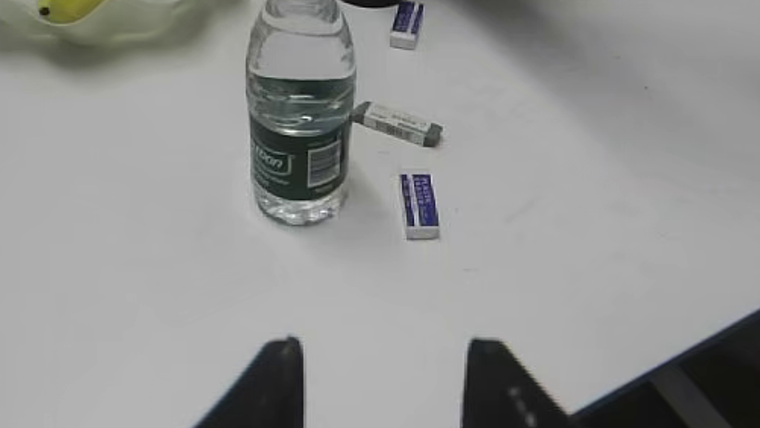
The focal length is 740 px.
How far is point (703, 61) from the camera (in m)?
0.585
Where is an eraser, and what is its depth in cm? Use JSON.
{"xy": [420, 219], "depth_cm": 44.7}
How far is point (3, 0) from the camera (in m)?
0.510
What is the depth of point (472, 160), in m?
0.495
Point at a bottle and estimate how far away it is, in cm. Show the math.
Location: (299, 52)
Edges: (246, 78), (354, 78)
Apparent size = 354 - 246 = 108 px
True size: about 5.5 cm
Distance from the camera = focal length * true size / apparent size = 740 * 5.5 / 108 = 37.7 cm
